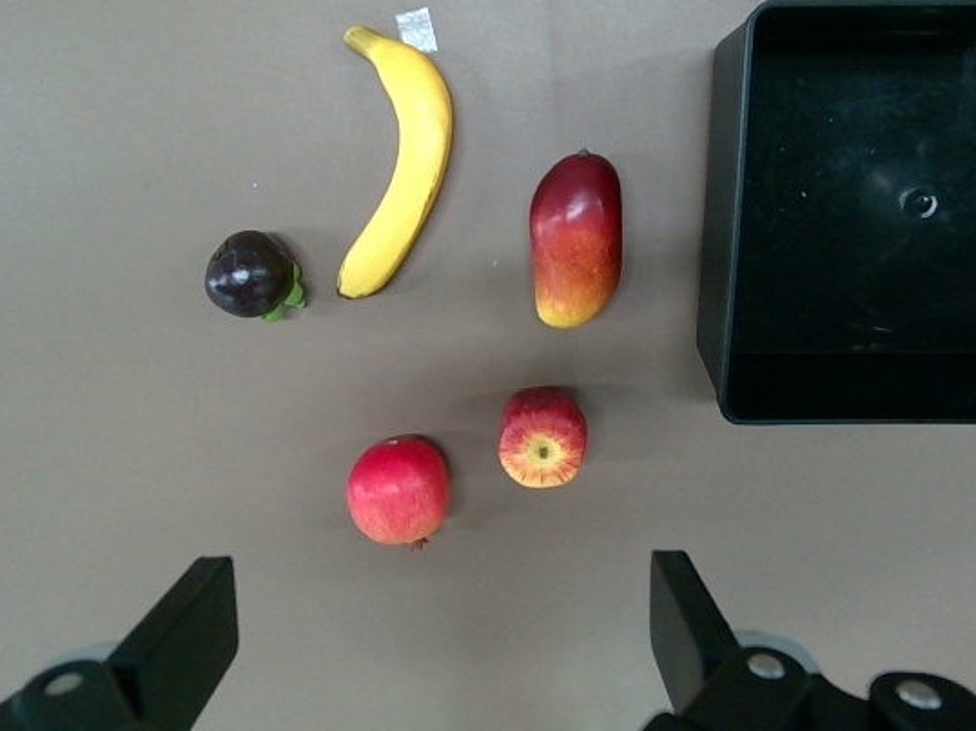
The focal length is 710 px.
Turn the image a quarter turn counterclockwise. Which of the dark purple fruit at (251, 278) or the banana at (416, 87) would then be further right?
the dark purple fruit
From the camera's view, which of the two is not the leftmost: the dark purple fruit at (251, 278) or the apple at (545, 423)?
the apple
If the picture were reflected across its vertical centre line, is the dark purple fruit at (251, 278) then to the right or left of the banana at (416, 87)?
right
